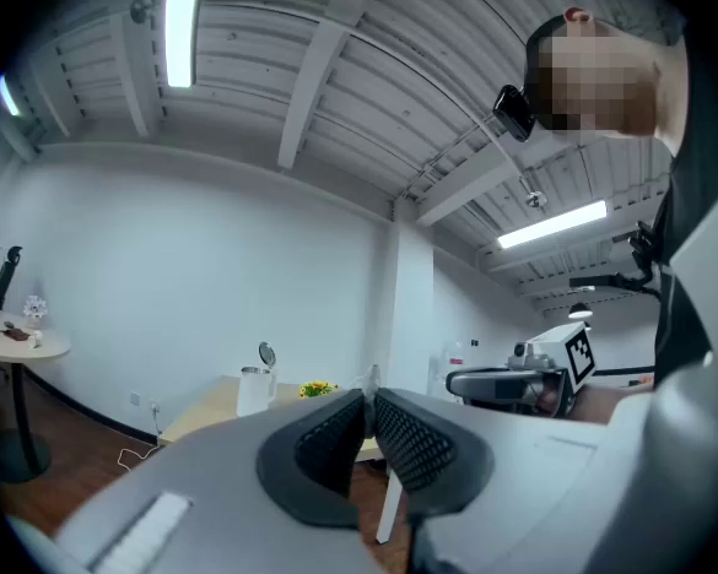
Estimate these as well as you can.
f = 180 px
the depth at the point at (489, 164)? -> Maybe 132.3 centimeters.
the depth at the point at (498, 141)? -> Maybe 100.6 centimeters.
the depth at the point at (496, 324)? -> Maybe 284.3 centimeters.
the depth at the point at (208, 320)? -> Maybe 126.6 centimeters.
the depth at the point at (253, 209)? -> Maybe 160.9 centimeters.
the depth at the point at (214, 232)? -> Maybe 141.5 centimeters.
